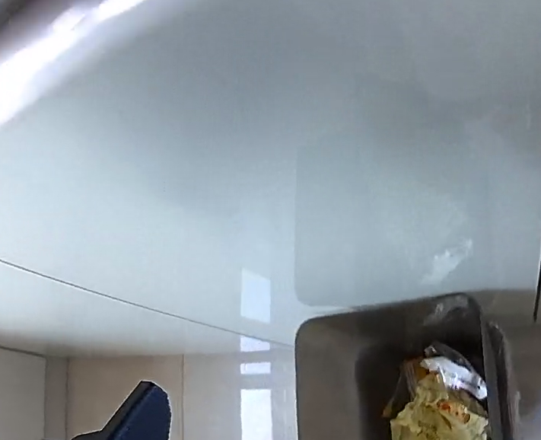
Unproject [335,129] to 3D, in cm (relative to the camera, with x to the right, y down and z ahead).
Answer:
(2.3, -3.3, 17.0)

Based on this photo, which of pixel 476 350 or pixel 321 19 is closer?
pixel 321 19

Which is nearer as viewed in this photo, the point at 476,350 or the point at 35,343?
the point at 476,350

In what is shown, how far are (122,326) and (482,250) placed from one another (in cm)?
48.9

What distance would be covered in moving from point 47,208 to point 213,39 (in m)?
0.161

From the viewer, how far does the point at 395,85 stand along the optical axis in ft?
0.472

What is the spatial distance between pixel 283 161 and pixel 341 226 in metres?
0.078

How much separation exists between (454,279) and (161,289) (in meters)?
0.250

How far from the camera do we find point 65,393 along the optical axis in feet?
3.724

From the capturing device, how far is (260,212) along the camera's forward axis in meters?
0.244

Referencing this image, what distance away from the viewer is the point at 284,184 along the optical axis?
0.701 ft

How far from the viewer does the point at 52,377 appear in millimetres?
1113

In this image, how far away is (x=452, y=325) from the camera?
0.478 m

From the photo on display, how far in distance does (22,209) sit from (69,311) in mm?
318

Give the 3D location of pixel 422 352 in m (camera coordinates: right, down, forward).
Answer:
(0.191, 0.169, 0.557)

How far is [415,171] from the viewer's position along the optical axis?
0.644 feet

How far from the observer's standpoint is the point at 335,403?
1.600 feet

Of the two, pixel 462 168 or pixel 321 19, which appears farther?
pixel 462 168

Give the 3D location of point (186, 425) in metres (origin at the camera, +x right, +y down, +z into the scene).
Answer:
(-0.190, 0.426, 0.917)

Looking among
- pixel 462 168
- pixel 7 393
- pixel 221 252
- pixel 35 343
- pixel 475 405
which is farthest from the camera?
pixel 7 393

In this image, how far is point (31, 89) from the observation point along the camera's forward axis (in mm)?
147

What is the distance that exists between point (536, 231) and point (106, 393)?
42.40 inches

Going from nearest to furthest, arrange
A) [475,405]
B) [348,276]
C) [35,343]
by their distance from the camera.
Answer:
[348,276] → [475,405] → [35,343]
